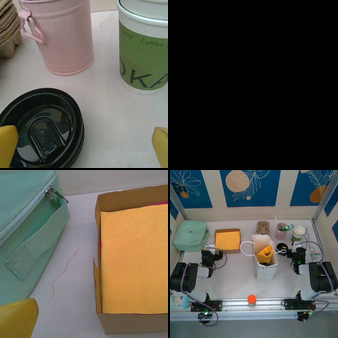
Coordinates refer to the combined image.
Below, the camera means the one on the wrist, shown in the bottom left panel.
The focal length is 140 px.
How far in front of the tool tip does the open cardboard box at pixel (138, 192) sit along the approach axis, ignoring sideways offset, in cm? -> 19.4 cm in the pointing direction.
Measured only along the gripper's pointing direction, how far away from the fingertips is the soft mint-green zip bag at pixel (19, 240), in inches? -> Still 3.2 in.
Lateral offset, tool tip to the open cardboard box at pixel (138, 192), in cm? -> 5.8 cm to the right to line up with the open cardboard box at pixel (138, 192).
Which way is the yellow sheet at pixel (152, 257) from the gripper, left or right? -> Right!
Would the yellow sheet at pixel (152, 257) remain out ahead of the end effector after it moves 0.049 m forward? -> yep
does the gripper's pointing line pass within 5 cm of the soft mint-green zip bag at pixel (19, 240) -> nope
